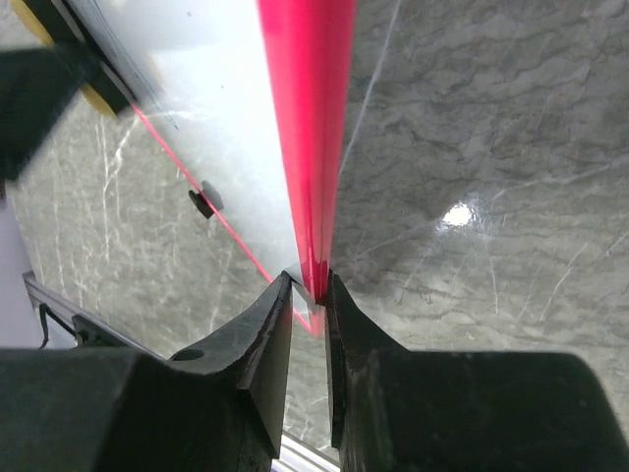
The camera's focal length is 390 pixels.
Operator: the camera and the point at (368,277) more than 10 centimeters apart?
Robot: Yep.
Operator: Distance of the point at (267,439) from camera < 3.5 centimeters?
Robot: Nope.
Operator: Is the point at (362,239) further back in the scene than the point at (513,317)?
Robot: Yep.
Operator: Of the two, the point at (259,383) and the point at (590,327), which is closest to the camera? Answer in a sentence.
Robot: The point at (259,383) is in front.
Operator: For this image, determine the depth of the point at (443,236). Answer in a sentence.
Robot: It's 23.0 centimeters away.
